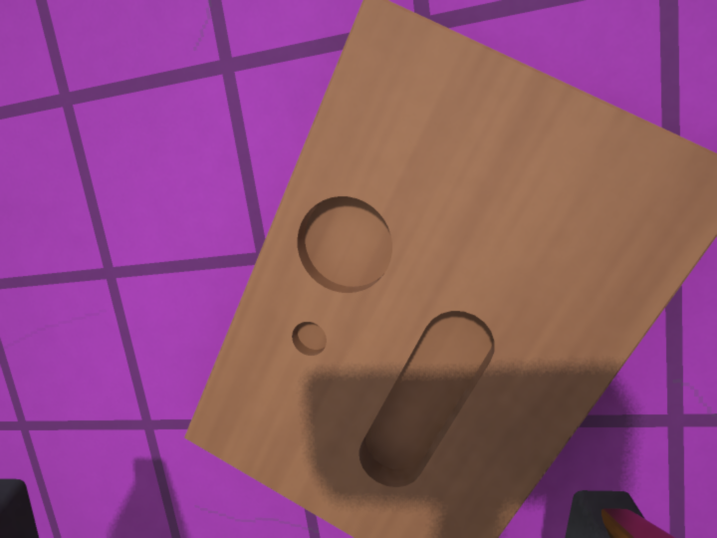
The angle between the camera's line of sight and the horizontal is 70°.
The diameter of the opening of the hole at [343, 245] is 2 cm.
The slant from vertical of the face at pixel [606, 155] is 90°.
